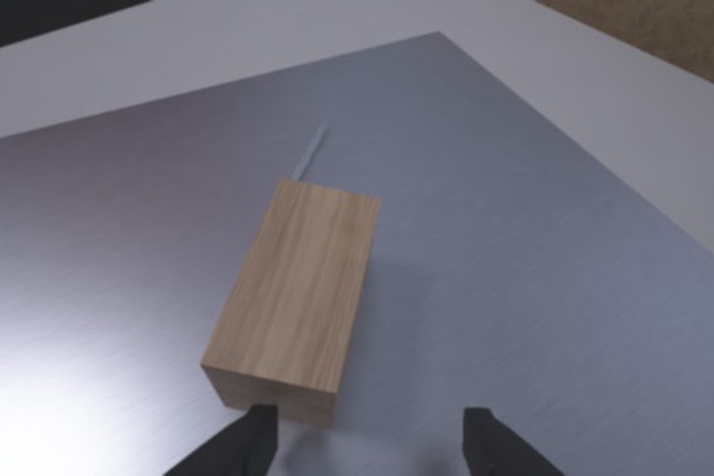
1. Should the TCP slide left or right to align with the hex key at (x=310, y=152)? Use a full sentence.
Aligning the TCP with the hex key at (x=310, y=152) requires a shift to the left.
2. The block at (x=295, y=304), relative to the gripper: left side or right side? Use a full sentence.
Relative to the end effector, the block at (x=295, y=304) falls on the left.
3. If I'm the end effector, what's the offset to the spot at pixel (x=159, y=344) from my fingertips? A rough figure will do. Use a full sentence.
Measured from the fingertips in the gripper frame, the spot at pixel (x=159, y=344) lies 4 in left, 1 in up and 1 in forward.
4. what's the in-plane offset to the spot at pixel (x=540, y=205) from the tool tip's line
A rough figure will do. Use a full sentence.
Depth aside, aligning with the spot at pixel (x=540, y=205) needs a move of 4 in right and 3 in up.
5. Is the spot at pixel (x=32, y=126) less than 7 in from the gripper's fingertips? Return a boolean.
false
6. What's the along-axis gap between the gripper tips and the hex key at (x=310, y=152)? A rough figure will do. Use a full sentence.
Along the gripper's pointing direction, the hex key at (x=310, y=152) lies ahead of the fingertips by 5 in.
7. Measured only along the gripper's pointing direction, how far away from the fingertips is the spot at pixel (x=540, y=205)? A rough figure will do. Use a full sentence.
Ignoring sideways offset, the spot at pixel (x=540, y=205) is ahead of the fingertips along the gripper's pointing direction by 5 in.
